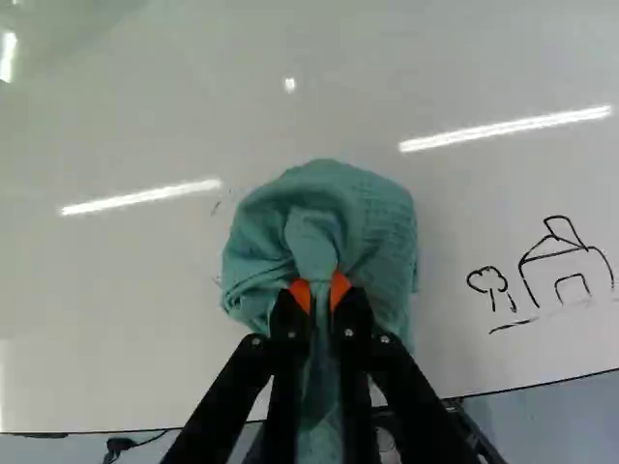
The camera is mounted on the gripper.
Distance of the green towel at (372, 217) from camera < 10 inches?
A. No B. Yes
B
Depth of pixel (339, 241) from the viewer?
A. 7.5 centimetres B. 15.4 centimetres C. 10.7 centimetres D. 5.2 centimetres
B
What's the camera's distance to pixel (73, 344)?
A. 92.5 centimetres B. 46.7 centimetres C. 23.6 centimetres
C
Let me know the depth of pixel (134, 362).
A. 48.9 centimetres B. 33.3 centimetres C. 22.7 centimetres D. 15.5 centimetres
C
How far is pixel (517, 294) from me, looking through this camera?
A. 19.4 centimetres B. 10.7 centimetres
A
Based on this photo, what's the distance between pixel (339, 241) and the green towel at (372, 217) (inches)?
1.1 inches
